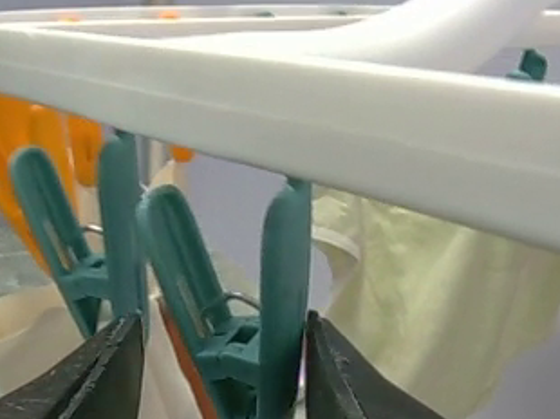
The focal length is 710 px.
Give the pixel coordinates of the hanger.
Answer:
[376, 107]

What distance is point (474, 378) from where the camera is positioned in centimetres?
47.8

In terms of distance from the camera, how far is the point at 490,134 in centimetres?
8.0

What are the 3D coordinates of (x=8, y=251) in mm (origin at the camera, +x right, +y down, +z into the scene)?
(-332, 52, 849)

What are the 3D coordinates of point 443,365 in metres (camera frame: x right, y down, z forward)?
(0.107, 0.103, 0.467)

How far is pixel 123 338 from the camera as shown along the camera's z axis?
12.9cm

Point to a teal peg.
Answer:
(259, 306)

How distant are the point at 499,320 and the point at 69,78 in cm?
38.3

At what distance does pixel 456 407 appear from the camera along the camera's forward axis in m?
0.487

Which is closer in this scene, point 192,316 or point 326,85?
point 326,85

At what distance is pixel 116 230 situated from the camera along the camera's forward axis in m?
0.158

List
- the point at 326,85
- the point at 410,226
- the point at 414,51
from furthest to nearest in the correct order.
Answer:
the point at 410,226, the point at 414,51, the point at 326,85

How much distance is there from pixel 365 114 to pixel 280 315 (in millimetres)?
57

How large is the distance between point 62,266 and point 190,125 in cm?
7.6

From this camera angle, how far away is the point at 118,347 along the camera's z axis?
122mm

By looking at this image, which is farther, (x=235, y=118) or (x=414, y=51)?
(x=414, y=51)

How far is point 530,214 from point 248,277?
77.1cm

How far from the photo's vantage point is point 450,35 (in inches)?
6.74

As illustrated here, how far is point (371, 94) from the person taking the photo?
9.0cm
